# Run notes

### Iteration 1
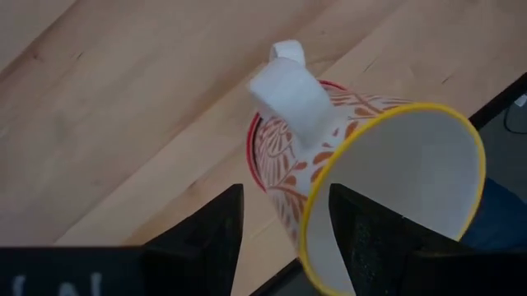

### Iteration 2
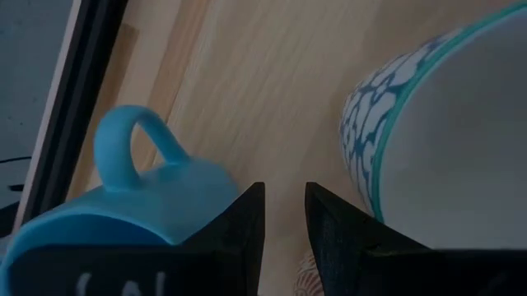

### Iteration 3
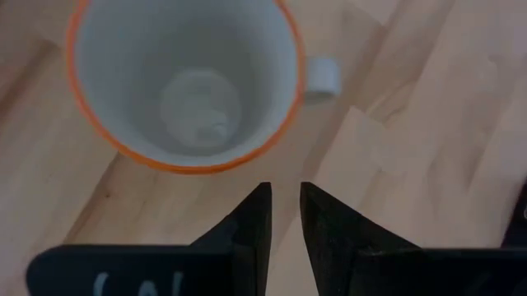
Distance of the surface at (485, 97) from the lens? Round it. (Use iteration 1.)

0.30 m

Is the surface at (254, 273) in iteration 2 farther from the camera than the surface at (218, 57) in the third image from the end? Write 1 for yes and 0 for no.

0

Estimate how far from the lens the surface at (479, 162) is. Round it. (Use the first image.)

0.11 m

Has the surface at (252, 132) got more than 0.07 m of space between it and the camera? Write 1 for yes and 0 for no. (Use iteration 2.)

1

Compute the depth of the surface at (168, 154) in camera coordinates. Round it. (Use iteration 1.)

0.26 m

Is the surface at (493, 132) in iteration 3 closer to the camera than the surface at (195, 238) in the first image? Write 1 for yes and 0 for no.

0

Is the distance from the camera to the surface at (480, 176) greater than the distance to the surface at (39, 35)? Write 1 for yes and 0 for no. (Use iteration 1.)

0

